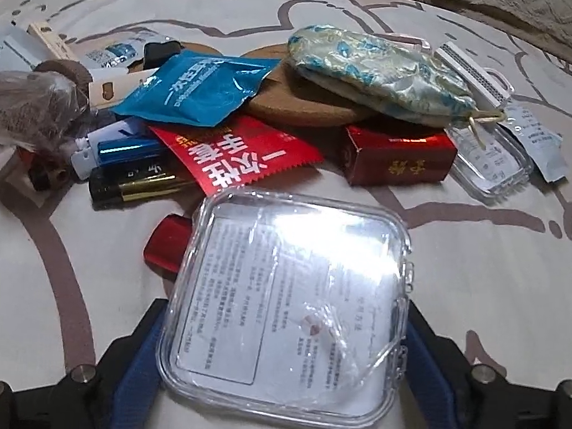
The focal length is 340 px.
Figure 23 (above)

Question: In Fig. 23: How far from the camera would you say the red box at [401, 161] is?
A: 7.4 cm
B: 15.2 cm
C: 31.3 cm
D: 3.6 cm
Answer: B

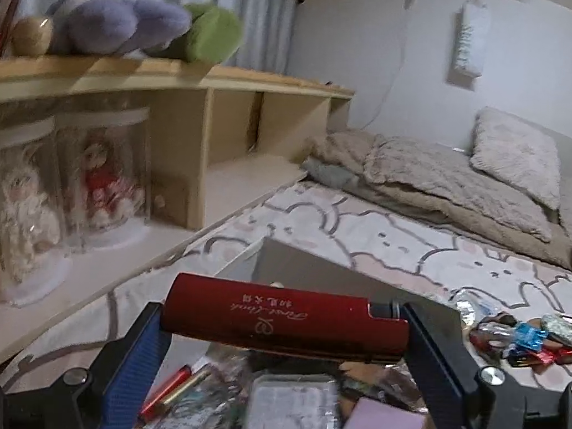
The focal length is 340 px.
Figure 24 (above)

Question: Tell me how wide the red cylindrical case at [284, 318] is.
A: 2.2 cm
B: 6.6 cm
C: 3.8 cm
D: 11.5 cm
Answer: A

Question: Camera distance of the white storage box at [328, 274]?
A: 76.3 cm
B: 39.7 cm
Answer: B

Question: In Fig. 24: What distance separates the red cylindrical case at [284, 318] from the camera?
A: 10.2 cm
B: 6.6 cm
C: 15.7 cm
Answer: A

